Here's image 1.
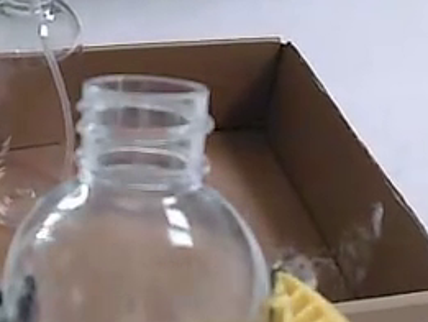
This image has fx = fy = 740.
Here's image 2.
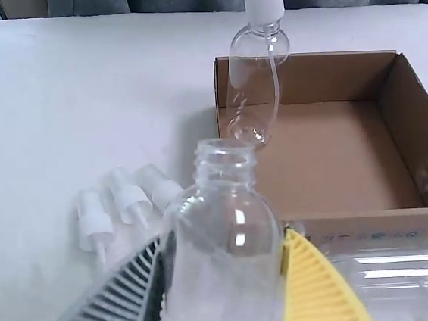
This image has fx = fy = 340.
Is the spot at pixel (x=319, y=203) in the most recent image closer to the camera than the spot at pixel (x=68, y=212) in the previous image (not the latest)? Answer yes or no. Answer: No
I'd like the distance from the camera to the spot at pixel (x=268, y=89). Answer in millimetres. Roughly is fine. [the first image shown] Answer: 447 millimetres
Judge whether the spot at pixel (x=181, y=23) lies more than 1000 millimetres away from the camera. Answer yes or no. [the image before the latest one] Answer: No
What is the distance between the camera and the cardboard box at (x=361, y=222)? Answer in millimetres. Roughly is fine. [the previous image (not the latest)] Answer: 373 millimetres
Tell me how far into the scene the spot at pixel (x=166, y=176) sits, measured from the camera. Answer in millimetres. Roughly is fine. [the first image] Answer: 117 millimetres
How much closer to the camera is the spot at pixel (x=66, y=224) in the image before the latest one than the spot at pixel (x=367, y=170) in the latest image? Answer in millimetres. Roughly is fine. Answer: 228 millimetres
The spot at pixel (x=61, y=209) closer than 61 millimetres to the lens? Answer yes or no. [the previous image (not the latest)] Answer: No
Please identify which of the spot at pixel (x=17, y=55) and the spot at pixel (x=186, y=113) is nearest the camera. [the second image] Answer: The spot at pixel (x=186, y=113)
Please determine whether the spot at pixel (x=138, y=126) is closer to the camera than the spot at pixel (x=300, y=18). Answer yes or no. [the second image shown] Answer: Yes
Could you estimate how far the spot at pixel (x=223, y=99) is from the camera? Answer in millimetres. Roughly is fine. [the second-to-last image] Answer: 442 millimetres
